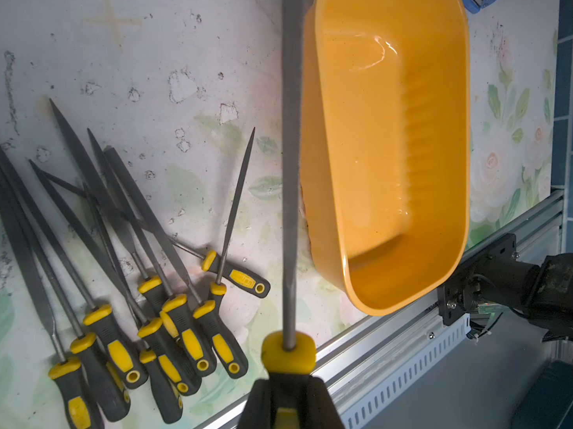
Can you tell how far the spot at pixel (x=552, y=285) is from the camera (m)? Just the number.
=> 0.300
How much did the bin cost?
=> The photo can't show what the bin cost, so I can't tell.
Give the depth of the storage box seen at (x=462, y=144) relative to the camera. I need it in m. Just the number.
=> 0.248
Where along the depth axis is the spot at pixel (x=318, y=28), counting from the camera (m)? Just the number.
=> 0.160
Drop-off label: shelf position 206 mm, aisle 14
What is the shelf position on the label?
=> The shelf position is 206 mm.
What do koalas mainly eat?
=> Koalas mainly eat eucalyptus leaves.
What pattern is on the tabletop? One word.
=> Floral
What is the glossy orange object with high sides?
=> It is an empty plastic bin.
